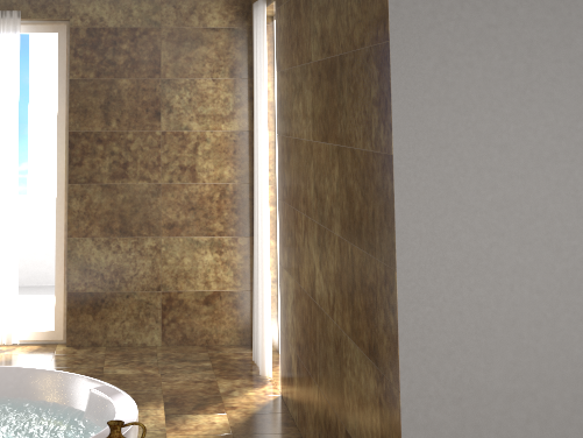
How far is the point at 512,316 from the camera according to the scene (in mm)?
3365

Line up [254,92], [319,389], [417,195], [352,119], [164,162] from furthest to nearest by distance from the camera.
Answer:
[164,162], [254,92], [319,389], [352,119], [417,195]

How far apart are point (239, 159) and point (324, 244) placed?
2.62 meters

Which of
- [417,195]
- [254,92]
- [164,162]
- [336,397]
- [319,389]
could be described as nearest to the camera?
[417,195]

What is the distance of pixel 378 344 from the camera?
141 inches

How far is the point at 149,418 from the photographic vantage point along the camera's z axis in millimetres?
5056

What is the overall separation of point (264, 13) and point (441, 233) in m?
3.08

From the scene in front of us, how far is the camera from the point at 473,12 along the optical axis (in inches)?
128

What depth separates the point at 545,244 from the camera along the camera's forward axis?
3360 mm

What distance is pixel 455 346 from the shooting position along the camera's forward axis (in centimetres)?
335

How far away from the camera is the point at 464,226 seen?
332 centimetres

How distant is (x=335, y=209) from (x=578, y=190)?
112 centimetres

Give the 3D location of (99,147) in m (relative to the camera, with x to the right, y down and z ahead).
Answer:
(-1.30, -0.47, 6.87)

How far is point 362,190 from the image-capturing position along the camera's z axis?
371cm

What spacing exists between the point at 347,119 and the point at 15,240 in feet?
11.9

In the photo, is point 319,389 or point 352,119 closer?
point 352,119

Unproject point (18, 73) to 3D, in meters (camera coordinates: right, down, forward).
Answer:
(-1.86, -0.96, 6.73)

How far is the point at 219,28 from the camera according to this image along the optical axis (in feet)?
22.7

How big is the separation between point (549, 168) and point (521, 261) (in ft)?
0.99

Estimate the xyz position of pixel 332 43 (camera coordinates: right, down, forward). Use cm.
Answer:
(17, -71, 414)

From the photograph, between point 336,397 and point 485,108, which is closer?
point 485,108

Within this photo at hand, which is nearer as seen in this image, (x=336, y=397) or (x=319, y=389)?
(x=336, y=397)

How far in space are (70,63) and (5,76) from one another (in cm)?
45
